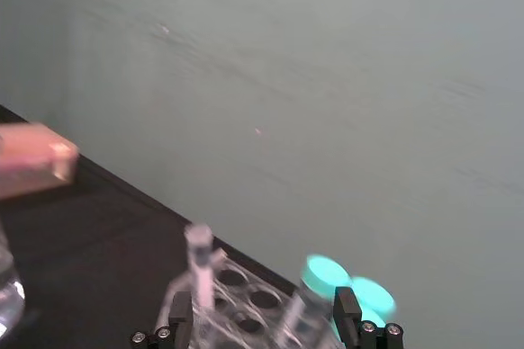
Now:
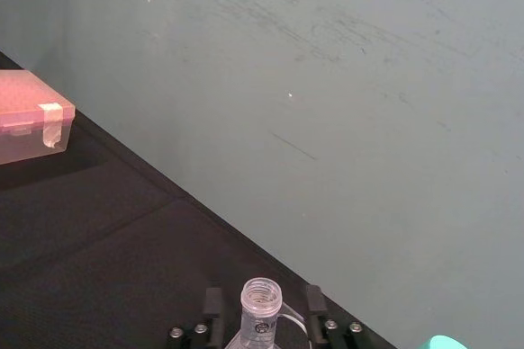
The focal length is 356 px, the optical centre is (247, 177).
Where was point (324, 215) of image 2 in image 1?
[297, 230]
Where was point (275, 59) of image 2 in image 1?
[241, 101]
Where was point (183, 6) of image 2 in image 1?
[162, 65]
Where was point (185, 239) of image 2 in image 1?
[167, 240]
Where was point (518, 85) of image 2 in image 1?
[430, 105]
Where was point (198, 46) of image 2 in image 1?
[177, 96]
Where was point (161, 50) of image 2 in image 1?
[146, 103]
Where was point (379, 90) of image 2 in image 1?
[327, 118]
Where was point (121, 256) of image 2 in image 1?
[117, 252]
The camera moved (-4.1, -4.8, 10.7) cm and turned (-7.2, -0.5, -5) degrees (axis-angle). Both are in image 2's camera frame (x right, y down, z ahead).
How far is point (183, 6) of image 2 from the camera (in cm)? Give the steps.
Same point in image 1: (162, 65)
Lens distortion: small
Without the rotation = (162, 65) rotated by (7.2, 0.5, 5) degrees = (174, 6)
Shift in x = 174 − 183 = -9 px, too small to triangulate
Estimated depth ≈ 72.8 cm
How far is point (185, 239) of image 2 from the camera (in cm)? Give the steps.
Same point in image 1: (167, 240)
Lens distortion: small
Without the rotation = (167, 240) rotated by (7.2, 0.5, 5) degrees = (168, 188)
Shift in y = 188 − 239 = -51 px
Pixels from centre = 188 − 177 = 11 px
Depth = (focal length × move down − pixels from centre × move ahead) ÷ shift = (356 × (-4.8) − 11 × 10.7) ÷ (-51) = (-1708.8 − 117.7) ÷ (-51) = -1826.5 ÷ (-51) = 35.8 cm
